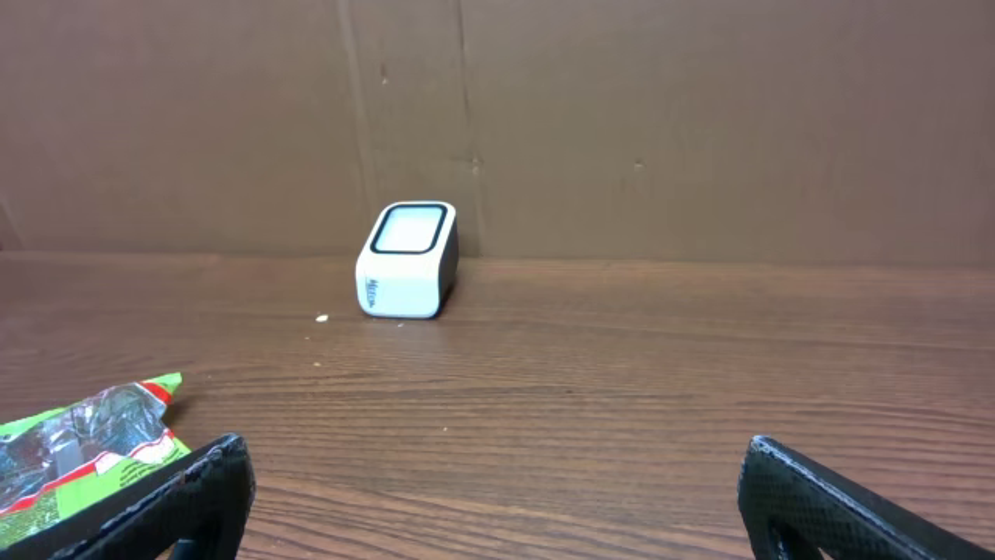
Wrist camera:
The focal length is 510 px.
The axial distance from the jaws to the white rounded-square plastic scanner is 409 mm.
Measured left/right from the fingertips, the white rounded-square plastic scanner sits 89 mm to the left.
